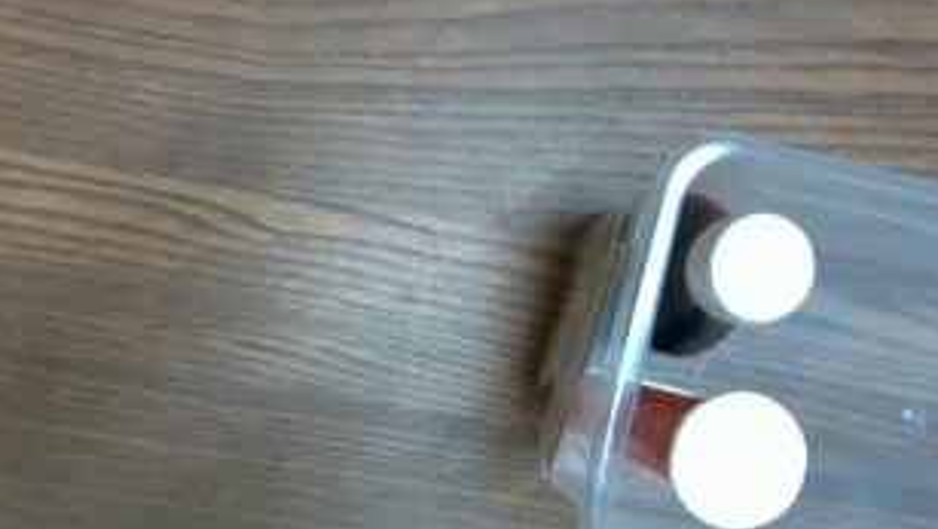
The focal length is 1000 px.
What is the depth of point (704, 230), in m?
0.305
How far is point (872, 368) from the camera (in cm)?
39.6
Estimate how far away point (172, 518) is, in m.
0.373
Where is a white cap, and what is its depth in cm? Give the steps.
Location: (740, 438)
Endpoints: (670, 461), (805, 461)
Apparent size = 805 - 670 = 135 px
True size ≈ 3.4 cm
Distance from the camera = focal length × true size / apparent size = 1000 × 3.4 / 135 = 25.2 cm
